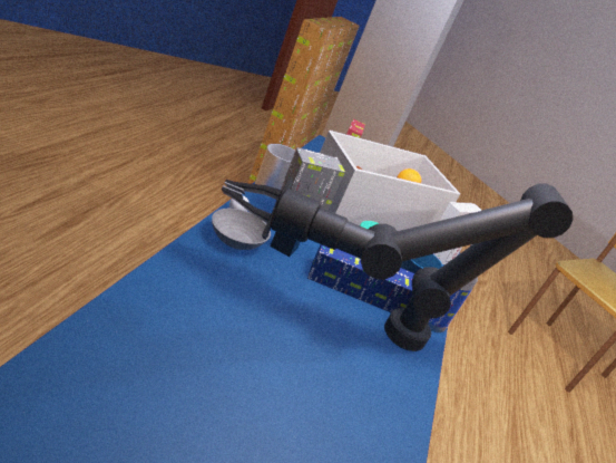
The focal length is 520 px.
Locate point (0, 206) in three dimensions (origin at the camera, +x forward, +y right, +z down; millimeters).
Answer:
(2063, -1171, -93)

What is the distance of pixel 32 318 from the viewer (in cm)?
167.8

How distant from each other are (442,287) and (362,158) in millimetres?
553

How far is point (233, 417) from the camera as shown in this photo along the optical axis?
703 mm

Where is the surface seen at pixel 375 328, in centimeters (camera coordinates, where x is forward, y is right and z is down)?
(98.0, 13.1, 18.4)

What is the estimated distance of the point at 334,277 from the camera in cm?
102.3

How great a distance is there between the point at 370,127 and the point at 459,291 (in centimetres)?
182.8

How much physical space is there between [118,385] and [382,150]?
2.983ft

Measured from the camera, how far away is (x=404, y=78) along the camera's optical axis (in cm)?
254.4

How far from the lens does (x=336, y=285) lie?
1030 mm

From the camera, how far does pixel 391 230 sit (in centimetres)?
85.5

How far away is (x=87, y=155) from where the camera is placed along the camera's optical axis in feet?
8.52

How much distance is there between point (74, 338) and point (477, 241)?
0.61m

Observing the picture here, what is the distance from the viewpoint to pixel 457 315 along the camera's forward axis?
102.00 inches

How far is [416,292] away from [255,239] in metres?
0.35

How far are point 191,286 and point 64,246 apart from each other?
131.8cm

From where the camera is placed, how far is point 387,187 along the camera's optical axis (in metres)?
1.19

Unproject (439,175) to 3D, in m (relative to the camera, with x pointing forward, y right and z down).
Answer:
(1.339, 0.344, -0.145)
